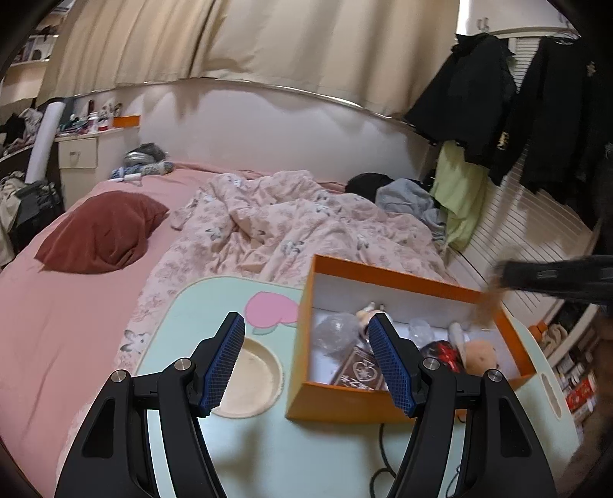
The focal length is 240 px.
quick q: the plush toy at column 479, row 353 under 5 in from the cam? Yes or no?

no

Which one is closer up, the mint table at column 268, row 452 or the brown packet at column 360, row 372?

The mint table is the nearer one.

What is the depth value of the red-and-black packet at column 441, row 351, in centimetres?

Estimated at 19.2 cm.

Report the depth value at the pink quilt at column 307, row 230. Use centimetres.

63.9 cm, roughly.

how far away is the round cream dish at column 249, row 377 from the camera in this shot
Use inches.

Approximately 6.8 in.

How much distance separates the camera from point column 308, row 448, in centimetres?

Its depth is about 12.6 cm.

